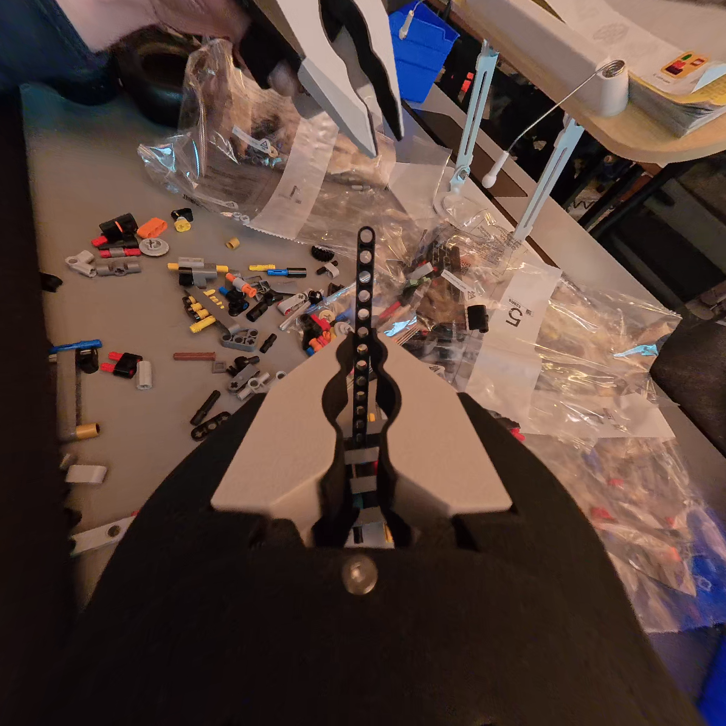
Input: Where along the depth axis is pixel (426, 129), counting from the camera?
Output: ~21 in.
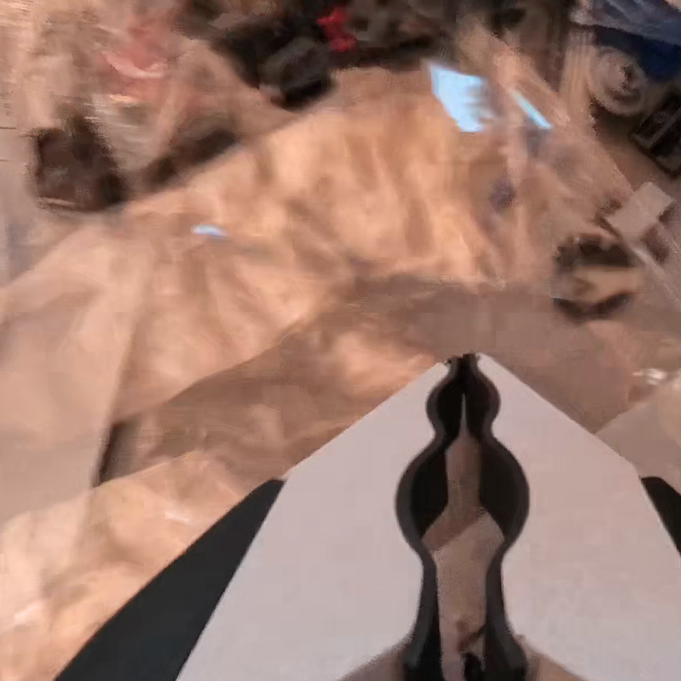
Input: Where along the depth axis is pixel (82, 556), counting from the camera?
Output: ~7 in.
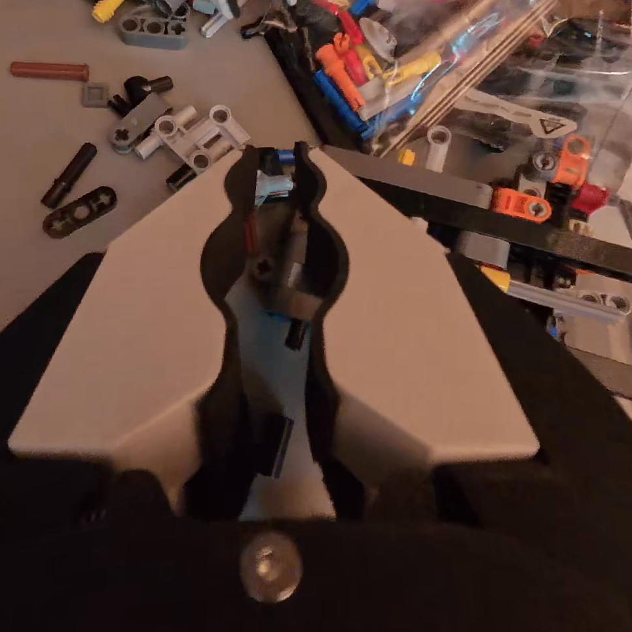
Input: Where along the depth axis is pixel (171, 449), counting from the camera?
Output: ~3 in.
